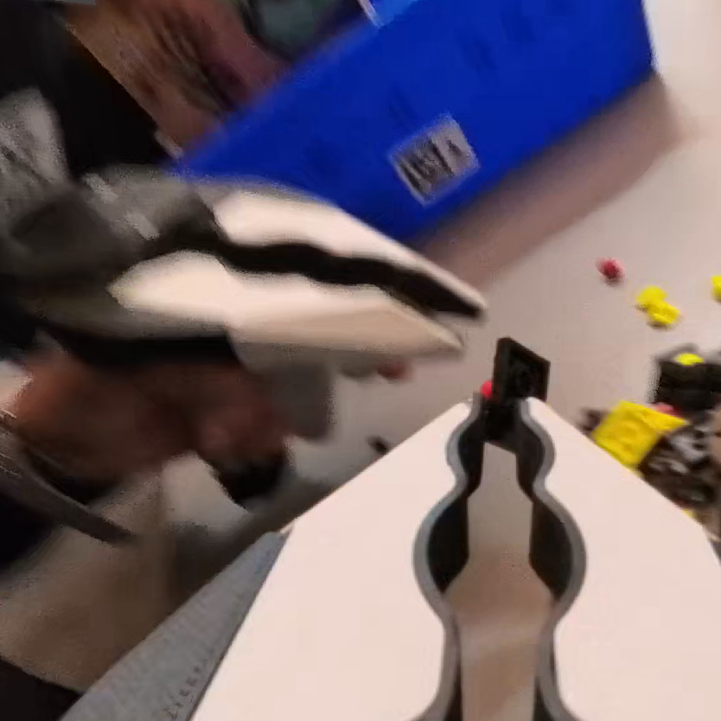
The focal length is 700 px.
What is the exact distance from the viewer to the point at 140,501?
0.408 meters

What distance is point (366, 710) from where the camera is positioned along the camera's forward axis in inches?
2.67

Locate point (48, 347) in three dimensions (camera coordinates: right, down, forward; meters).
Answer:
(-0.111, 0.000, 0.290)

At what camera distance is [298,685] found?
2.83 inches

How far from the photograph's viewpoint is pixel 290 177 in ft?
1.267

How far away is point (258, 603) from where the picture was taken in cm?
8.5

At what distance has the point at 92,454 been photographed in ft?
0.979

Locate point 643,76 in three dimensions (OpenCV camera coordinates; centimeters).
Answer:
(15.8, -15.3, 38.7)

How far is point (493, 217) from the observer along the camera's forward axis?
38.5cm

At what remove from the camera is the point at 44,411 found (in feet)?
0.949

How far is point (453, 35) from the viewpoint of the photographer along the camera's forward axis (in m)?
0.357
